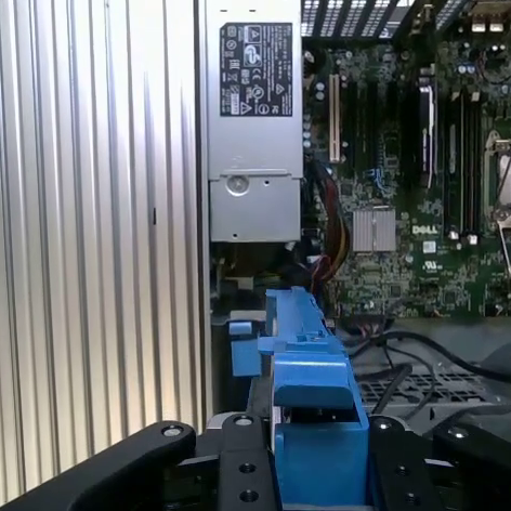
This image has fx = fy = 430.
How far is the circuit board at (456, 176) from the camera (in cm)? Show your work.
Physical span ≈ 28.6 cm
Edges: (453, 41), (460, 316)
Span in the image = √((460 - 453)² + (316 - 41)²) = 275 px
Depth = focal length · physical span / span in the image = 430 · 28.6 / 275 = 44.7 cm
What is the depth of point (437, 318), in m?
0.464
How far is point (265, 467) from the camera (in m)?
0.093
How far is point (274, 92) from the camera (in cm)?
29.7
